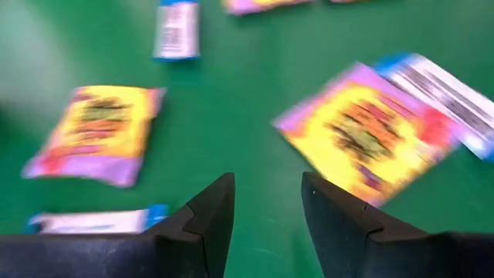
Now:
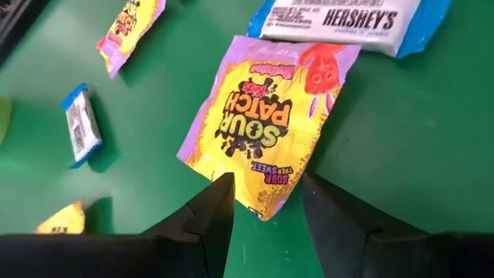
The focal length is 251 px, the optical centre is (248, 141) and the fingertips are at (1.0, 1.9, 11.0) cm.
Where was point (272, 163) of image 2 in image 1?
[374, 173]
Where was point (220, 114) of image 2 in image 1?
[335, 113]
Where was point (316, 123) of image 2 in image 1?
[419, 162]
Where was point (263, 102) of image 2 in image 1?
[382, 126]
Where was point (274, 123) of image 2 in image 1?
[385, 146]
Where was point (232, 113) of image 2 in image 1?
[352, 119]
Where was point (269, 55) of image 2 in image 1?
[398, 97]
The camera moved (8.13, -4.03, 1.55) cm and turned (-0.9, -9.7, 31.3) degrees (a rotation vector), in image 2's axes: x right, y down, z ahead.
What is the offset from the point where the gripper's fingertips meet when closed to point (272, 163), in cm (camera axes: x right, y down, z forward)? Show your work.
Match in image 1: (374, 173)
Lens distortion: small
Corrected for the turn = (374, 173) rotated by (0.9, 9.7, -31.3) degrees = (428, 82)
Parallax in x = 428 - 272 = 156 px
Pixels from centre = 428 - 248 = 180 px
Depth = (focal length * move right - pixels from centre * move ahead) / parallax = (251 * 8.13 - 180 * 1.55) / 156 = (2040.63 - 279) / 156 = 1761.63 / 156 = 11.3 cm
Right of the camera = (x - centre x) * depth / focal length = (272 - 248) * 11.3 / 251 = 1.1 cm
Down from the camera = (y - centre y) * depth / focal length = (163 - 141) * 11.3 / 251 = 1.0 cm
From the fingertips = (right, down, depth) - fingertips = (1.1, 1.0, 11.3) - (1.0, 1.9, 11.0) = (0.1, -0.9, 0.3) cm
Is that point where the fingertips would close? maybe
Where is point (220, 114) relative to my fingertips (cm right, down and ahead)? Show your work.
Match in image 1: (335, 113)
Lens distortion: small
Corrected for the turn = (335, 113) rotated by (0.9, 9.7, -31.3) degrees = (353, 51)
Parallax in x = 353 - 220 = 133 px
Pixels from centre = 353 - 248 = 105 px
Depth = (focal length * move right - pixels from centre * move ahead) / parallax = (251 * 8.13 - 105 * 1.55) / 133 = (2040.63 - 162.75) / 133 = 1877.88 / 133 = 14.1 cm
Right of the camera = (x - centre x) * depth / focal length = (220 - 248) * 14.1 / 251 = -1.6 cm
Down from the camera = (y - centre y) * depth / focal length = (114 - 141) * 14.1 / 251 = -1.5 cm
From the fingertips = (right, down, depth) - fingertips = (-1.6, -1.5, 14.1) - (1.0, 1.9, 11.0) = (-2.6, -3.4, 3.1) cm
Is that point where the fingertips would close? no
